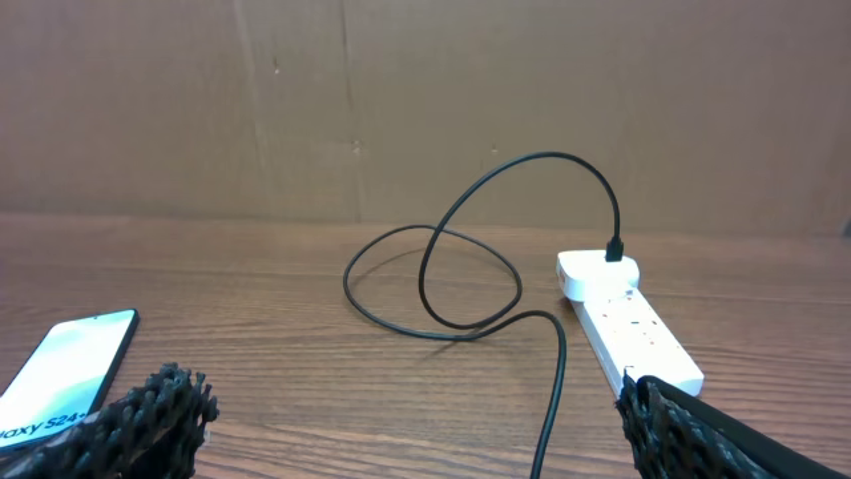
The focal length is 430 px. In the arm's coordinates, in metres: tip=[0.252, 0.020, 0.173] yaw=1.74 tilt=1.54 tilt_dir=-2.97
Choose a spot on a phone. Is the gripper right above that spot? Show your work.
Phone: pixel (57, 390)
Going straight down, the gripper lands: below the picture
Offset right in the picture ≈ -0.295 m
Offset up in the picture ≈ 0.180 m
Picture right, in the arm's axes = (cos(yaw), sin(yaw)) = (cos(1.74), sin(1.74)) = (-0.168, 0.986)
Picture up, in the arm's axes = (-sin(yaw), cos(yaw)) = (-0.986, -0.168)
Move = offset right * picture right + offset up * picture up = -0.295 * (-0.168, 0.986) + 0.180 * (-0.986, -0.168) = (-0.128, -0.321) m
New position = tip + move = (0.252, 0.020) + (-0.128, -0.321) = (0.124, -0.301) m
Distance to move = sqrt((-0.128)^2 + (-0.321)^2) = 0.346 m
Lined up (within 0.02 m)? 0.346 >= 0.02, so no
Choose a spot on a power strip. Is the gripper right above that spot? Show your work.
Power strip: pixel (636, 346)
Going straight down, the gripper lands: below the picture
Offset right in the picture ≈ 0.169 m
Offset up in the picture ≈ 0.205 m
Picture right, in the arm's axes = (cos(yaw), sin(yaw)) = (cos(1.74), sin(1.74)) = (-0.168, 0.986)
Picture up, in the arm's axes = (-sin(yaw), cos(yaw)) = (-0.986, -0.168)
Move = offset right * picture right + offset up * picture up = 0.169 * (-0.168, 0.986) + 0.205 * (-0.986, -0.168) = (-0.231, 0.132) m
New position = tip + move = (0.252, 0.020) + (-0.231, 0.132) = (0.021, 0.152) m
Distance to move = sqrt((-0.231)^2 + 0.132^2) = 0.266 m
Lined up (within 0.02 m)? 0.266 >= 0.02, so no
